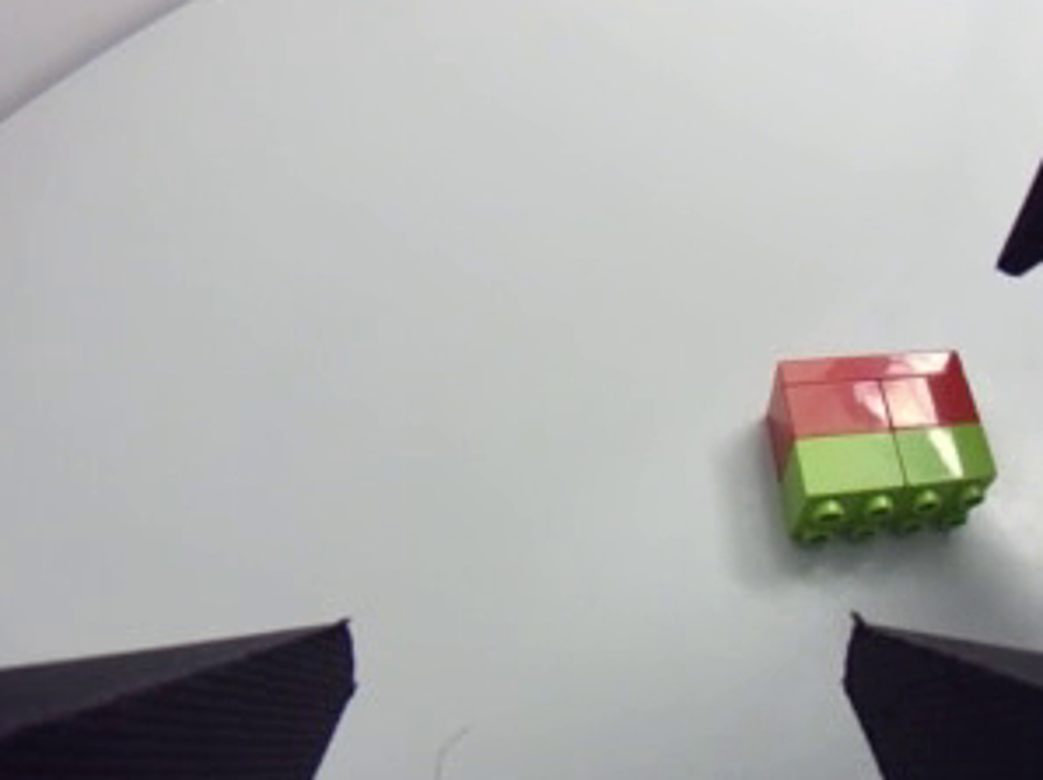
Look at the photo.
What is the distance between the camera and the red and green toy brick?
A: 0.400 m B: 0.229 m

B: 0.229 m

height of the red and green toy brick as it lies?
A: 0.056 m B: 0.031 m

B: 0.031 m

